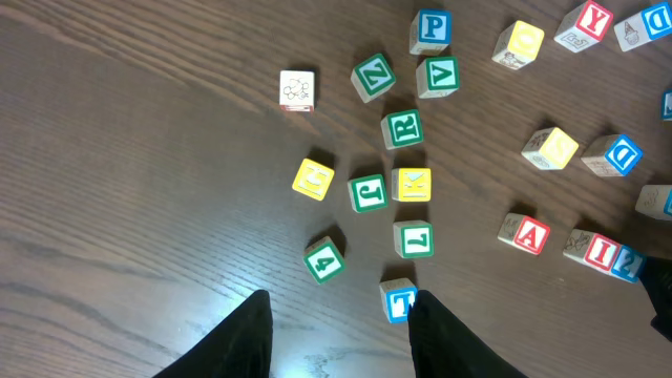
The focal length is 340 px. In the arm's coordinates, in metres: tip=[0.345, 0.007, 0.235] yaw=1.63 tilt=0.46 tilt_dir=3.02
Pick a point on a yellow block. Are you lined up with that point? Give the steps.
Yellow block: at (311, 182)
Going straight down, the gripper lands at: (314, 222)
Offset right in the picture ≈ -0.004 m
Offset up in the picture ≈ 0.039 m
Picture right, in the arm's axes = (cos(yaw), sin(yaw)) = (cos(1.63), sin(1.63)) = (-0.059, 0.998)
Picture up, in the arm's axes = (-sin(yaw), cos(yaw)) = (-0.998, -0.059)
Move = offset right * picture right + offset up * picture up = -0.004 * (-0.059, 0.998) + 0.039 * (-0.998, -0.059) = (-0.039, -0.006) m
Goal = tip + move = (0.345, 0.007) + (-0.039, -0.006) = (0.306, 0.001) m
Length of the move = sqrt((-0.039)^2 + (-0.006)^2) = 0.039 m
Lined up (within 0.02 m)? 0.039 >= 0.02, so no
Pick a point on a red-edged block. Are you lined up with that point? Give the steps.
Red-edged block: at (603, 250)
Going straight down, the gripper lands at: (314, 222)
Offset right in the picture ≈ 0.278 m
Offset up in the picture ≈ -0.022 m
Picture right, in the arm's axes = (cos(yaw), sin(yaw)) = (cos(1.63), sin(1.63)) = (-0.059, 0.998)
Picture up, in the arm's axes = (-sin(yaw), cos(yaw)) = (-0.998, -0.059)
Move = offset right * picture right + offset up * picture up = 0.278 * (-0.059, 0.998) + (-0.022) * (-0.998, -0.059) = (0.006, 0.279) m
Goal = tip + move = (0.345, 0.007) + (0.006, 0.279) = (0.351, 0.286) m
Length of the move = sqrt(0.006^2 + 0.279^2) = 0.279 m
Lined up (within 0.02 m)? 0.279 >= 0.02, so no
